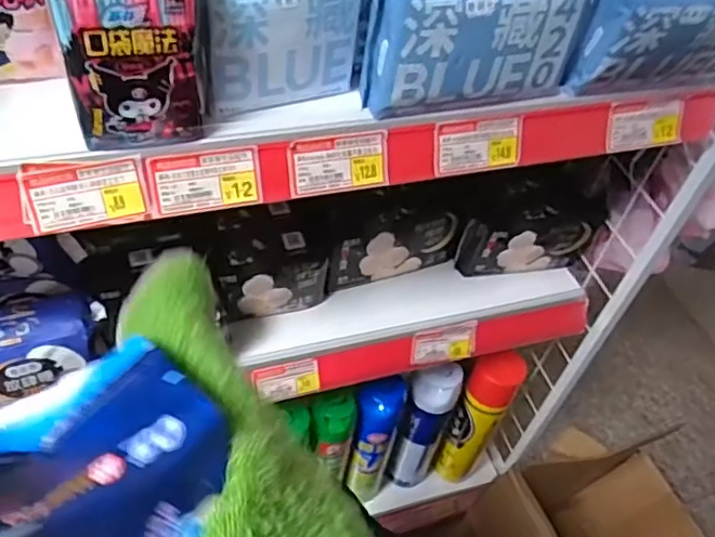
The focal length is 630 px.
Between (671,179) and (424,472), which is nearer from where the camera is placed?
(671,179)

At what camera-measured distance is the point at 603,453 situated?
1012mm

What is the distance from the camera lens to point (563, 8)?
1.485 feet

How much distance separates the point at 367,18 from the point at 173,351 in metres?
0.307

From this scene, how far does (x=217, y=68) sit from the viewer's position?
0.412 metres

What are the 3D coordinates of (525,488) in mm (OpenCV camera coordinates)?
(207, 272, 771)

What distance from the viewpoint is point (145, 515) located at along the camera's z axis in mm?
156

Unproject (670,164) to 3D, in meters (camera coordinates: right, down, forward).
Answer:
(0.326, -0.108, 0.688)

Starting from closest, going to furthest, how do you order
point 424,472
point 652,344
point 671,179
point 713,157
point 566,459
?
point 713,157 < point 671,179 < point 424,472 < point 566,459 < point 652,344

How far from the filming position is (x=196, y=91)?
39.2 cm

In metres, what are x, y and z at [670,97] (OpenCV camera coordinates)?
(0.250, -0.136, 0.531)

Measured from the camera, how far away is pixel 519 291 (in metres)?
0.832

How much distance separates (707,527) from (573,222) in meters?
0.742

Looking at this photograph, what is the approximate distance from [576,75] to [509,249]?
0.242 meters

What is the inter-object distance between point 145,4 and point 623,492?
37.06 inches

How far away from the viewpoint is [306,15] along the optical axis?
0.412 metres

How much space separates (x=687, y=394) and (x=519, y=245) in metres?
0.793

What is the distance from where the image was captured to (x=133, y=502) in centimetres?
15.3

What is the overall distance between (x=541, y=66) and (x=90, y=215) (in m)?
0.336

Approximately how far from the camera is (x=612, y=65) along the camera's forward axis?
49.1cm

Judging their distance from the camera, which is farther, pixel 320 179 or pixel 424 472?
pixel 424 472

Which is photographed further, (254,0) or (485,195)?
(485,195)

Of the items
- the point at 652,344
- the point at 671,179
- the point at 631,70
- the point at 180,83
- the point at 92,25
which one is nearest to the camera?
the point at 92,25
